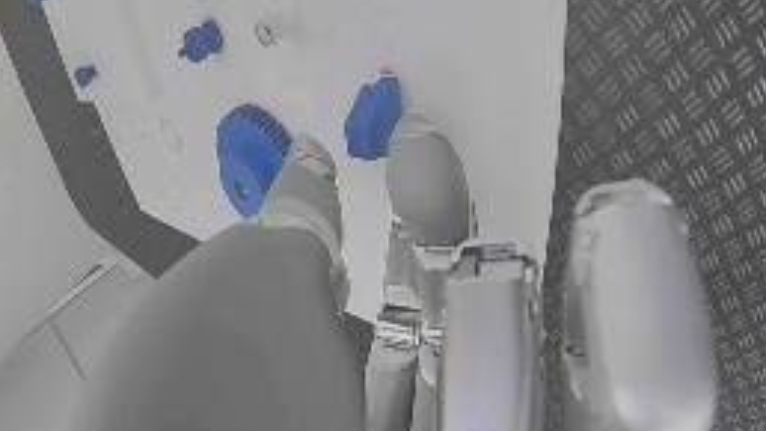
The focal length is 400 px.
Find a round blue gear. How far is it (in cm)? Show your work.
Position in the image: (253, 147)
Edges: (226, 190), (267, 114)
Apparent size = sqrt((267 - 226)^2 + (190 - 114)^2) = 86 px
Real size: about 4.2 cm
Distance = focal length * real size / apparent size = 400 * 4.2 / 86 = 19.5 cm
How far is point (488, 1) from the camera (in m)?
0.103
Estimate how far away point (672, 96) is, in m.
0.087
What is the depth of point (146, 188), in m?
0.346
